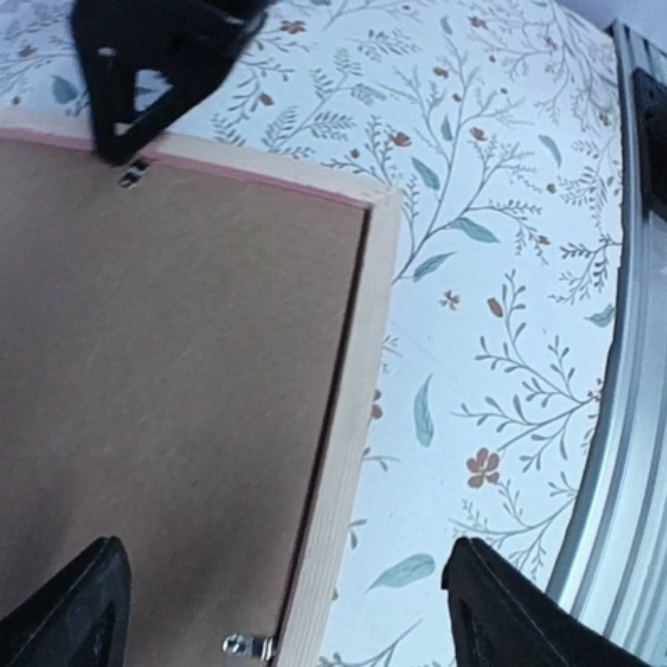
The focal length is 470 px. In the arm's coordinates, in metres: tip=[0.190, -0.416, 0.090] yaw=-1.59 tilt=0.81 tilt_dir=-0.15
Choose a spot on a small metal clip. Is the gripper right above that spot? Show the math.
Small metal clip: at (238, 645)
Spot straight below the gripper: (260, 535)
Offset right in the picture ≈ -0.008 m
Offset up in the picture ≈ -0.044 m
Picture right, in the arm's axes = (cos(yaw), sin(yaw)) = (cos(-1.59), sin(-1.59)) = (-0.019, -1.000)
Picture up, in the arm's axes = (-sin(yaw), cos(yaw)) = (1.000, -0.019)
Move = offset right * picture right + offset up * picture up = -0.008 * (-0.019, -1.000) + (-0.044) * (1.000, -0.019) = (-0.044, 0.009) m
Target = tip + move = (0.190, -0.416) + (-0.044, 0.009) = (0.146, -0.407) m
Length of the move = sqrt((-0.044)^2 + 0.009^2) = 0.045 m
Lined up (within 0.02 m)? 0.045 >= 0.02, so no
